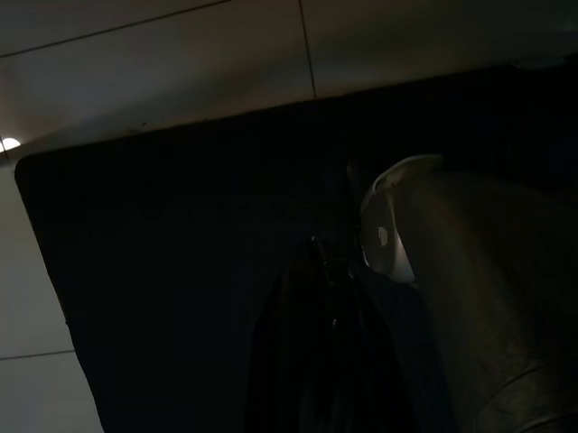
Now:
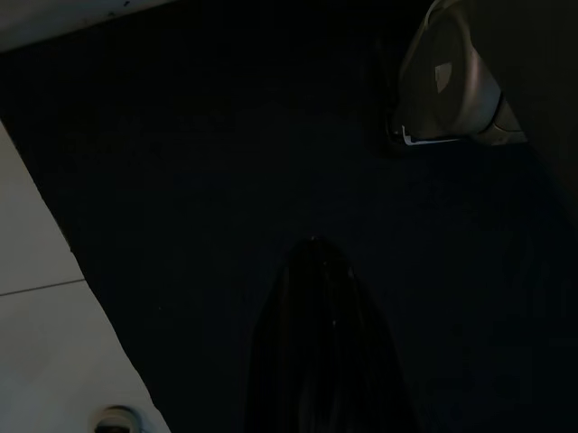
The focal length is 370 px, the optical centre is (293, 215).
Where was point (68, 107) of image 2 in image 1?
[84, 200]
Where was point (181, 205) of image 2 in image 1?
[171, 290]
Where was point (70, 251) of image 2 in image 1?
[65, 322]
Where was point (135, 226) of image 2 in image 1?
[127, 306]
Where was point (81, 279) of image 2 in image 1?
[71, 350]
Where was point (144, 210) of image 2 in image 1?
[137, 292]
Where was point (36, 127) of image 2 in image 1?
[54, 213]
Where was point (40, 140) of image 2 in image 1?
[56, 224]
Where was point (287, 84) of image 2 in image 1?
[271, 196]
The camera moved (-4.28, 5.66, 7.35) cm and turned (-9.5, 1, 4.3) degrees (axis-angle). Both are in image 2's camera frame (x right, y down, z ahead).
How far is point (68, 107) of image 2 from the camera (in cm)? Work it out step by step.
In image 1: (84, 200)
Lens distortion: small
With the camera's turn undone = (84, 200) rotated by (9.5, -1, -4.3) degrees = (69, 154)
Shift in y = 154 − 107 = 47 px
Pixels from centre = 154 − 215 = -61 px
Depth = (focal length × move down − pixels from centre × move ahead) / shift = (370 × 5.66 − (-61) × 7.35) / 47 = (2094.2 − (-448.35)) / 47 = 2542.55 / 47 = 54.1 cm
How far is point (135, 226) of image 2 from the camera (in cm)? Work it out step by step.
In image 1: (127, 306)
Lens distortion: small
With the camera's turn undone = (127, 306) rotated by (9.5, -1, -4.3) degrees = (129, 255)
Shift in y = 255 − 226 = 29 px
Pixels from centre = 255 − 215 = 40 px
Depth = (focal length × move down − pixels from centre × move ahead) / shift = (370 × 5.66 − 40 × 7.35) / 29 = (2094.2 − 294) / 29 = 1800.2 / 29 = 62.1 cm
